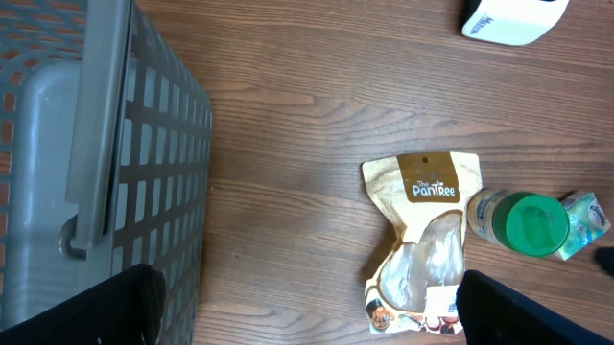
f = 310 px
> For someone behind the camera facing the same way, is the grey basket near column 106, row 110 on their right-hand side?
No.
> Swinging the camera right or left: which one points it more at the green cap near column 531, row 218?
Right.
